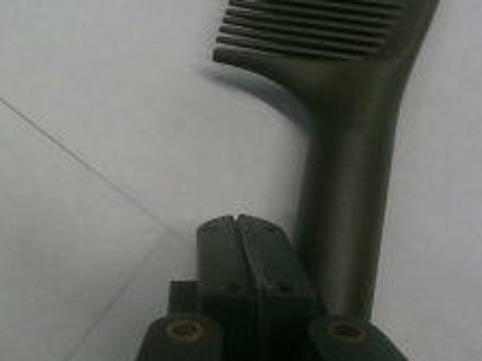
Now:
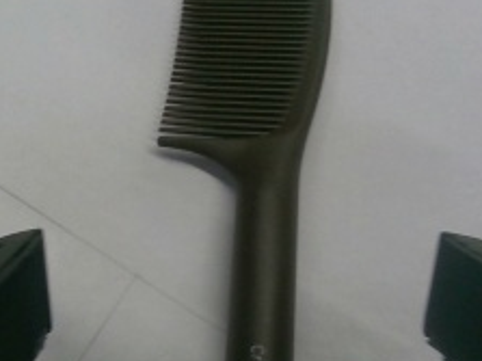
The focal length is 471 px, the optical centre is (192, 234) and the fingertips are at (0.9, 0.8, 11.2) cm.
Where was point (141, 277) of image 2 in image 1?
[175, 232]
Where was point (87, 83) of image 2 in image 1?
out of view
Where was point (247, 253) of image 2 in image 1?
[319, 214]
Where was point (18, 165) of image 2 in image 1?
[34, 80]
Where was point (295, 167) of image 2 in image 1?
[393, 105]
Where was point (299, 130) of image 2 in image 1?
[403, 57]
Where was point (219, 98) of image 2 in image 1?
[300, 5]
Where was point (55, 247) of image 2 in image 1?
[72, 186]
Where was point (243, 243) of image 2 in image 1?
[314, 199]
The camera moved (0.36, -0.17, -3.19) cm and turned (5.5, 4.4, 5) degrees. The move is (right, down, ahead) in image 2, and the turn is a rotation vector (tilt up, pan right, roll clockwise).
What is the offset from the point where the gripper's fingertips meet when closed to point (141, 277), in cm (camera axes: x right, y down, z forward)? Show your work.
Same point in image 1: (175, 232)
Lens distortion: small
Without the rotation = (175, 232) rotated by (-5.5, -4.4, -5) degrees = (140, 281)
Parallax in y = 281 − 277 = 4 px, too small to triangulate
Depth ≈ 14.5 cm
Right of the camera = (x − centre x) × depth / focal length = (141 − 192) × 14.5 / 471 = -1.6 cm
Down from the camera = (y − centre y) × depth / focal length = (277 − 234) × 14.5 / 471 = 1.3 cm
Offset = (right, down, depth) − fingertips = (-1.6, 1.3, 14.5) − (0.9, 0.8, 11.2) = (-2.5, 0.5, 3.3) cm
Between the fingers? no
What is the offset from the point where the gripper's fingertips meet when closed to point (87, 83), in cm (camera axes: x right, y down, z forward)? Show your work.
Same point in image 1: out of view, so can't triangulate
Depth ≈ 16.0 cm
Right of the camera = (x − centre x) × depth / focal length = (87 − 192) × 16.0 / 471 = -3.6 cm
Down from the camera = (y − centre y) × depth / focal length = (83 − 234) × 16.0 / 471 = -5.1 cm
Offset = (right, down, depth) − fingertips = (-3.6, -5.1, 16.0) − (0.9, 0.8, 11.2) = (-4.5, -5.9, 4.8) cm
Between the fingers? no
